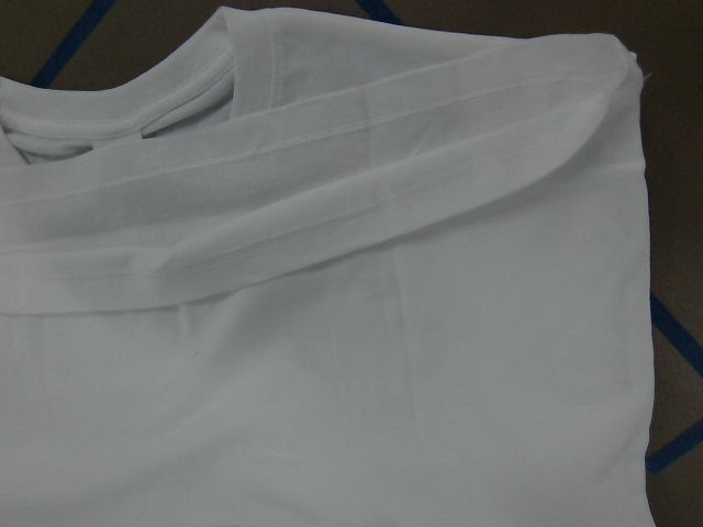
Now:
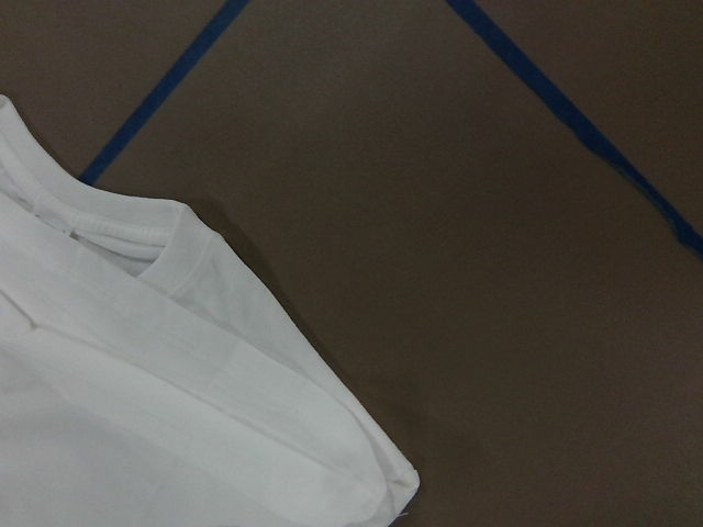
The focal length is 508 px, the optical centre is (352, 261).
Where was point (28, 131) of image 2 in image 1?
out of view
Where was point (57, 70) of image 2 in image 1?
out of view
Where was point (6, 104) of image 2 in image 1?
out of view
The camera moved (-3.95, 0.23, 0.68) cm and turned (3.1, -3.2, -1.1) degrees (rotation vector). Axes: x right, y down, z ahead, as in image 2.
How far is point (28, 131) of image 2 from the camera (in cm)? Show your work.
In image 1: out of view, so can't triangulate
Depth ≈ 31.4 cm
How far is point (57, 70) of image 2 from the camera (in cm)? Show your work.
In image 1: out of view, so can't triangulate
Depth ≈ 31.0 cm
